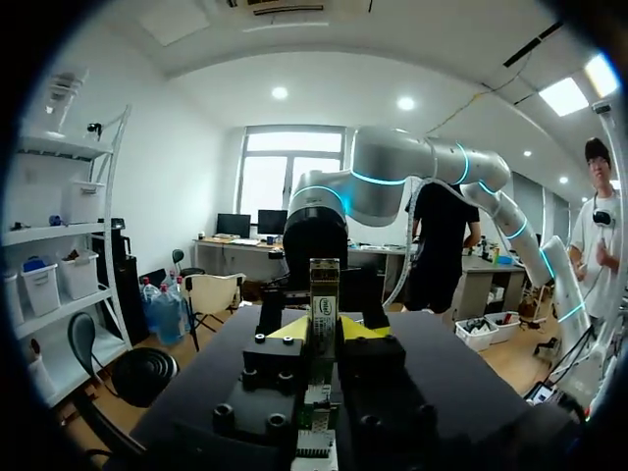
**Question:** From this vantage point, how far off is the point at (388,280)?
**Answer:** About 277.3cm

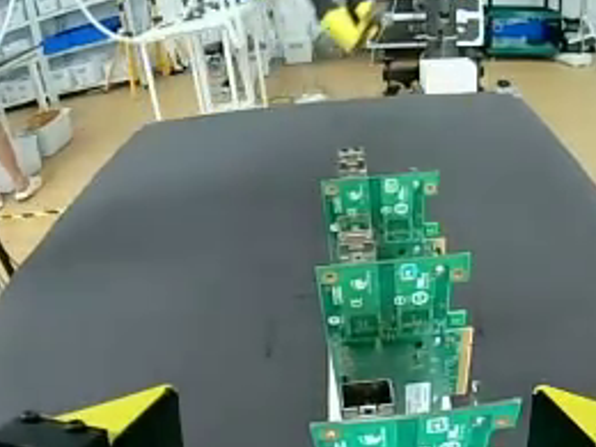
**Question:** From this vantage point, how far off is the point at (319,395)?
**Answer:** About 31.8cm

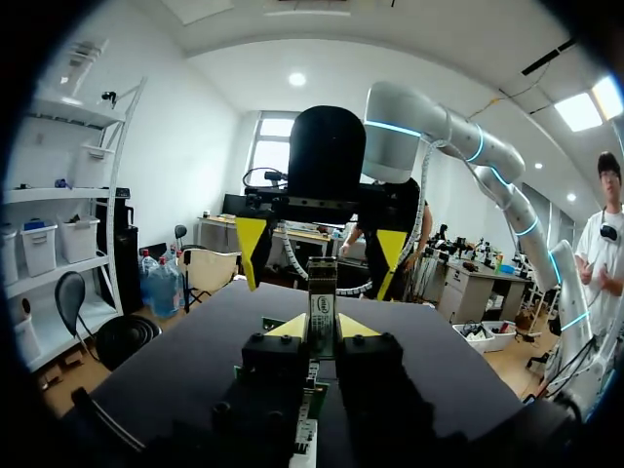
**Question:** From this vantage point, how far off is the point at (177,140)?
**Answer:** About 175.0cm

